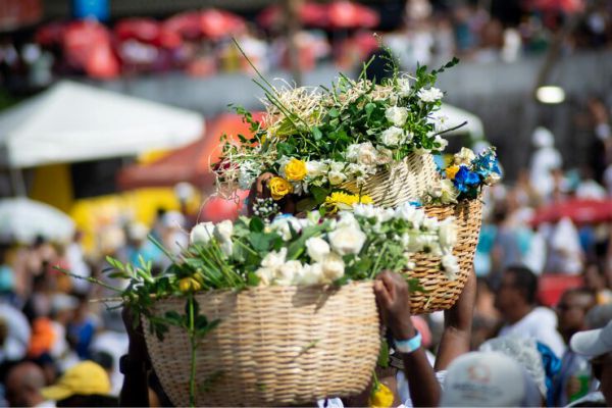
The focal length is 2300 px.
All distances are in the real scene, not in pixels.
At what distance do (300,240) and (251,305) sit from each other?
35cm

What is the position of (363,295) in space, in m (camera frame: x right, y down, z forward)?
(0.17, 0.26, 6.59)

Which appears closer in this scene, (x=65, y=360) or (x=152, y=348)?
(x=152, y=348)

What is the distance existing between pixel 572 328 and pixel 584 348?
19.7ft

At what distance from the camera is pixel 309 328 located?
645 centimetres

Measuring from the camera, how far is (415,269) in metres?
7.20

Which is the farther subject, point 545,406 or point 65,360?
point 65,360

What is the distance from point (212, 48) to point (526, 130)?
9390mm

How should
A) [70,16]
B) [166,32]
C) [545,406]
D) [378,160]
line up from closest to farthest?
[378,160], [545,406], [166,32], [70,16]

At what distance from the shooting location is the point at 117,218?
38866 millimetres

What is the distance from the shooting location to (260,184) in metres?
7.85

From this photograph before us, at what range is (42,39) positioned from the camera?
4969 cm

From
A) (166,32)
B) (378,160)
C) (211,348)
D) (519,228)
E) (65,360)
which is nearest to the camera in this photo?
(211,348)

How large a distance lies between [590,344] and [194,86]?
36.5 metres

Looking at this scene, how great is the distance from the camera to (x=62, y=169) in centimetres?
4256

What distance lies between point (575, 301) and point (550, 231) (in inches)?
450

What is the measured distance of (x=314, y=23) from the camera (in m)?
50.6

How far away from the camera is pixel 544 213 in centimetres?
2657

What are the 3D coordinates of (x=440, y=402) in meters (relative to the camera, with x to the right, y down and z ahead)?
(0.39, 0.58, 6.67)

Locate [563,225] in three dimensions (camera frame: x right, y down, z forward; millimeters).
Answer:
(2795, 238, 24954)

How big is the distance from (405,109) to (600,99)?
3330 cm

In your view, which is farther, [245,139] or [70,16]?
[70,16]

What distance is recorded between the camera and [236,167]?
8046 millimetres
